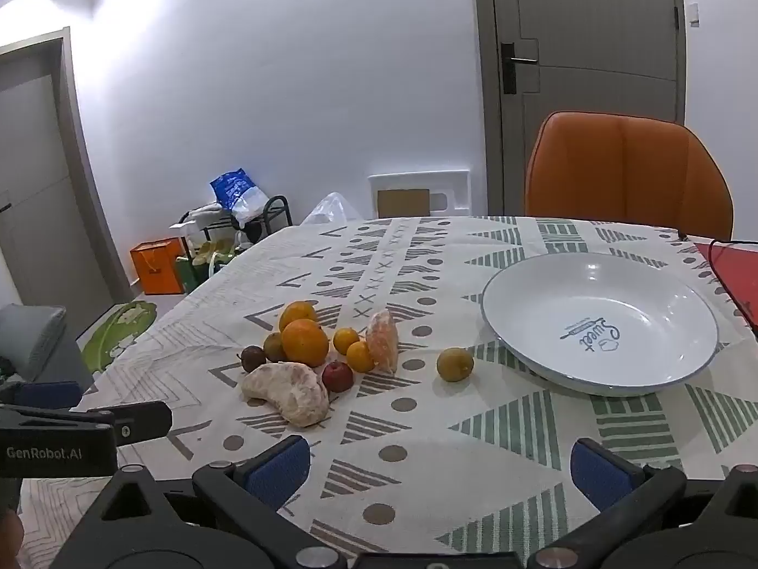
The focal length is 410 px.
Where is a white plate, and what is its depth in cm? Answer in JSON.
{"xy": [604, 325], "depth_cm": 35.2}
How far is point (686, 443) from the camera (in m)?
0.241
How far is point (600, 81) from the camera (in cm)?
134.2
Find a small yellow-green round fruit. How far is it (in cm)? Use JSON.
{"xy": [455, 364], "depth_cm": 30.7}
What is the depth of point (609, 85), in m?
1.341
